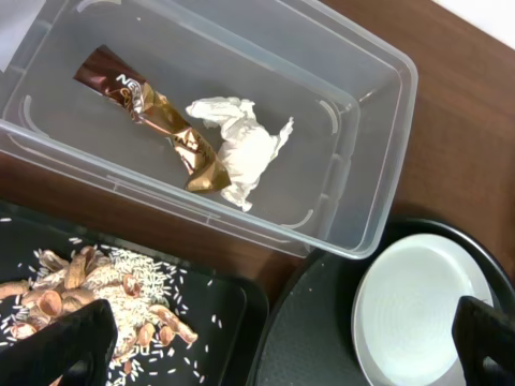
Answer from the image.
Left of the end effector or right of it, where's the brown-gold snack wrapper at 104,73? left
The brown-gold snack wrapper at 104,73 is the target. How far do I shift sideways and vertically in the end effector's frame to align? left: 145 millimetres, then up: 37 millimetres
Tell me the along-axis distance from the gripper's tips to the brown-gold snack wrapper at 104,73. 218 millimetres
